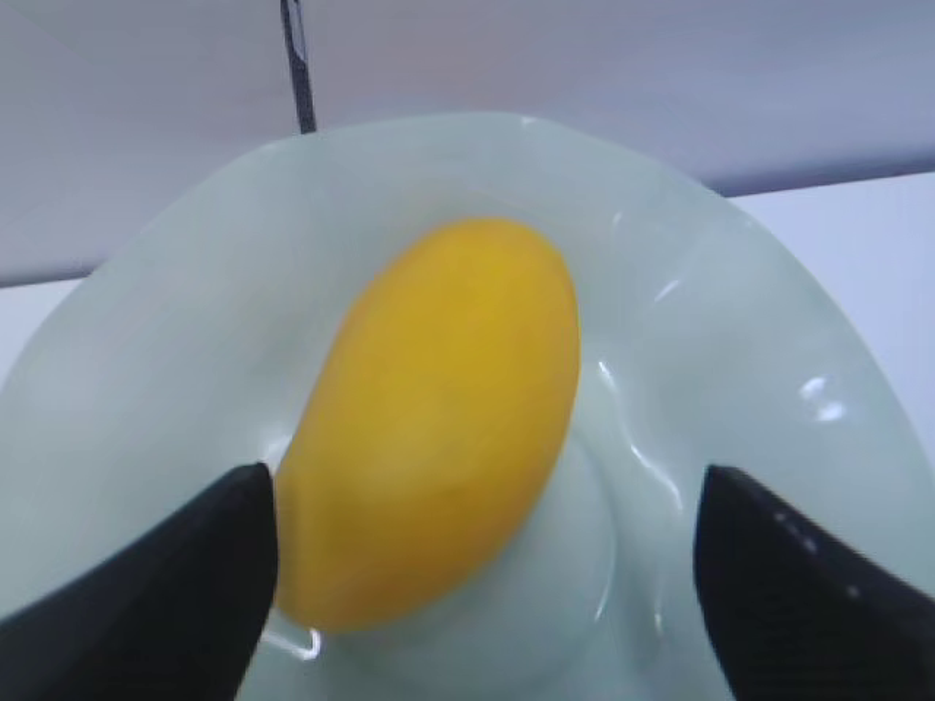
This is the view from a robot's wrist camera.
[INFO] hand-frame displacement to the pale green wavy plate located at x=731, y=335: 6.9 cm right, 0.3 cm up, 8.4 cm forward
